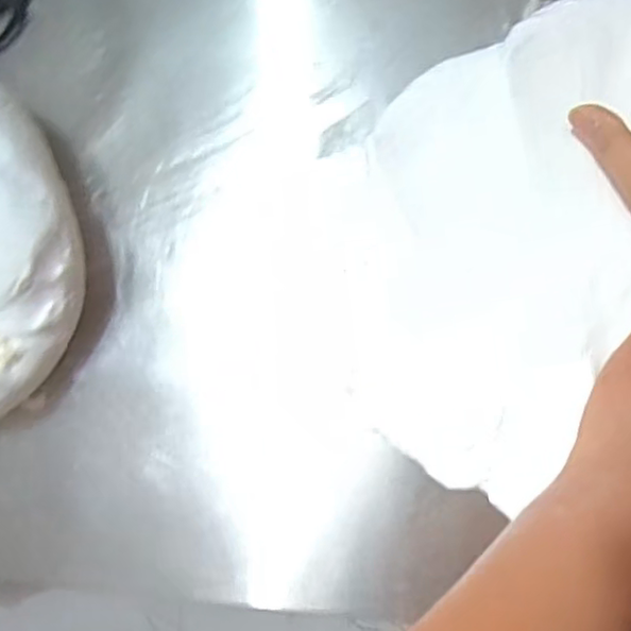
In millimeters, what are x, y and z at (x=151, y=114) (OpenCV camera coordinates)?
(-109, -134, 443)

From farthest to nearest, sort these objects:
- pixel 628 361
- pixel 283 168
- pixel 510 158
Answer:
pixel 283 168 → pixel 510 158 → pixel 628 361

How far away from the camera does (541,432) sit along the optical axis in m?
0.360

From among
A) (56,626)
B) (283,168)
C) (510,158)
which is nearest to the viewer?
(510,158)

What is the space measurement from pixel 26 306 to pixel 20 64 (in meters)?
0.185

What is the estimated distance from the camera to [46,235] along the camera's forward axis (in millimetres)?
382

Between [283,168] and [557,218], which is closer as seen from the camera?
[557,218]

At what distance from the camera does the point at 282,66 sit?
1.391 feet

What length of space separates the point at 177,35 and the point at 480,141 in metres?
0.214

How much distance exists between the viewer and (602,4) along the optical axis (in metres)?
0.371

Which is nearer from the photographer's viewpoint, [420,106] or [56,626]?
[420,106]

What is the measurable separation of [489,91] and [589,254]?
0.107 metres

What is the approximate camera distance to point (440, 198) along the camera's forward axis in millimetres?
381

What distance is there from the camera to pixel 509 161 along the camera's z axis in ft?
1.214

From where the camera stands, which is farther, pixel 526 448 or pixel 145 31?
pixel 145 31

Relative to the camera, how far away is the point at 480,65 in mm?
379

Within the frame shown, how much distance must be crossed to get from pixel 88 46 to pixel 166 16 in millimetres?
58

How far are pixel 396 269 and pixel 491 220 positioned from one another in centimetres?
6.0

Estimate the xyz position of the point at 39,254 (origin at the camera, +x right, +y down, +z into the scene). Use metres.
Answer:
(-0.158, -0.035, 0.379)

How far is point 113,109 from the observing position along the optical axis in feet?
1.466

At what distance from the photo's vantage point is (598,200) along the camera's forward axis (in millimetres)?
359

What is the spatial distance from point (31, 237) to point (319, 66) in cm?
20.4

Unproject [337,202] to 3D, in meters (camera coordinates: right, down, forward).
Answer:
(0.014, -0.069, 0.407)
